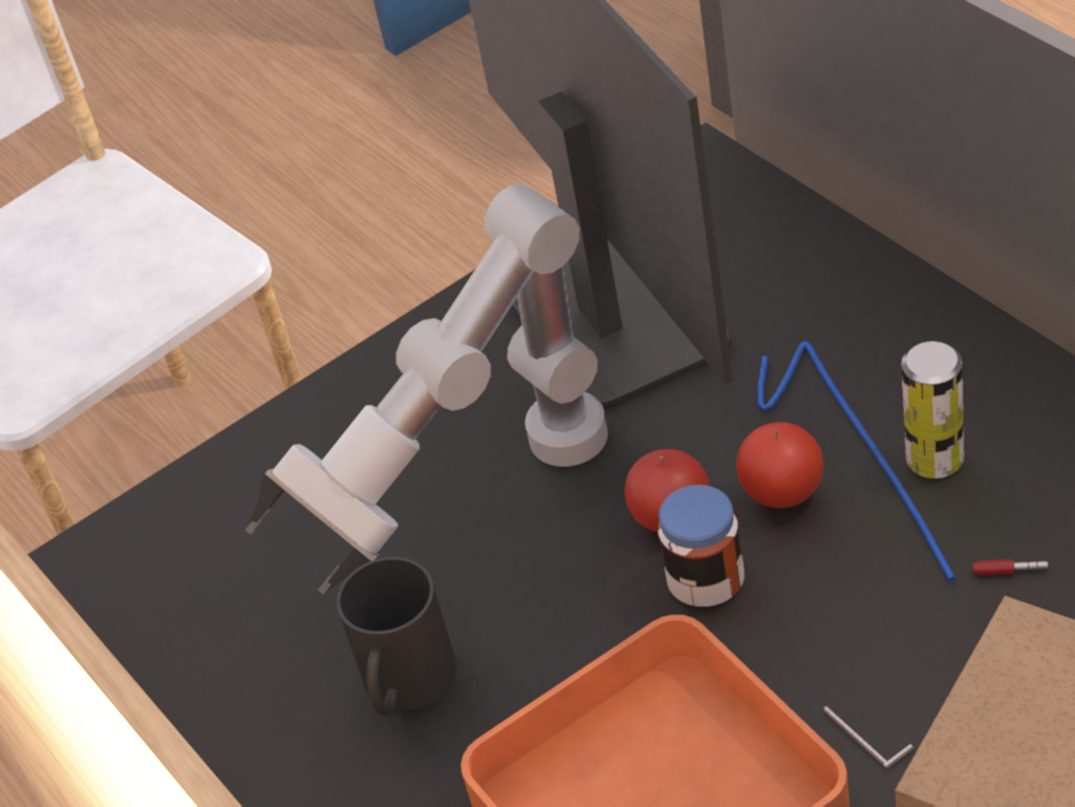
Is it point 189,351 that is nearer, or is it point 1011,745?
point 1011,745

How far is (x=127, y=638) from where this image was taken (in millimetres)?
2009

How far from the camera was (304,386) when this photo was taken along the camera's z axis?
2212 mm

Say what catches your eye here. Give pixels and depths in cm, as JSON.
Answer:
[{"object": "hex key", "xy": [865, 744], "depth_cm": 179.5}, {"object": "jar", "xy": [700, 545], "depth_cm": 186.7}]

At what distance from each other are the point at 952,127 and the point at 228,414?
4.982ft

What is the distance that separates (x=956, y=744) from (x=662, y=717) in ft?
0.838

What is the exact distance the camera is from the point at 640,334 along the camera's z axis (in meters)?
2.174

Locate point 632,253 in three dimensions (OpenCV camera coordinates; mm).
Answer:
(91, -143, 2040)

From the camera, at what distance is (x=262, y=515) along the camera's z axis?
1924mm

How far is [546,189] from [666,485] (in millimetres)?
1687

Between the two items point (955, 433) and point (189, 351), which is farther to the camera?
point (189, 351)

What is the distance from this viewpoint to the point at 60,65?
2934mm

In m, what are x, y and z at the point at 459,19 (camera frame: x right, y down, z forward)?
(-0.145, -0.710, 3.954)

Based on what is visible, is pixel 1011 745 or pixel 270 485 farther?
pixel 270 485

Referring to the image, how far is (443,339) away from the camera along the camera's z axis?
6.219 ft

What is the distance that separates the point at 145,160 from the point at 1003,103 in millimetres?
2113

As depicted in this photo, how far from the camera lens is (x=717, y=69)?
3577mm

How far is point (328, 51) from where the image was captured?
394.9 cm
